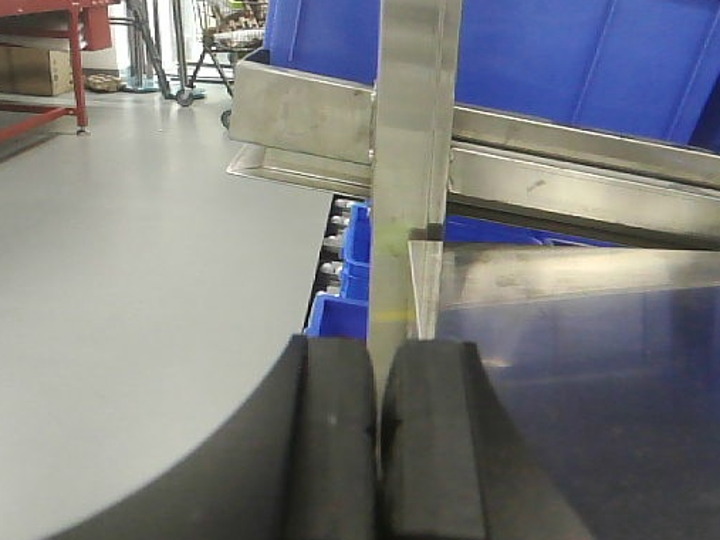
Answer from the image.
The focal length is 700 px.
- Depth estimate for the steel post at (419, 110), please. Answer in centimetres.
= 54.5
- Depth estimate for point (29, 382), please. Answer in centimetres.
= 159.6
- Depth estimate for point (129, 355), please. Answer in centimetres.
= 171.6
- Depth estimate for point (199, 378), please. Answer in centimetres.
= 163.9
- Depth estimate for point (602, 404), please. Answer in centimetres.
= 35.5
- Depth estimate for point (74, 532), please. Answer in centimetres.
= 6.9
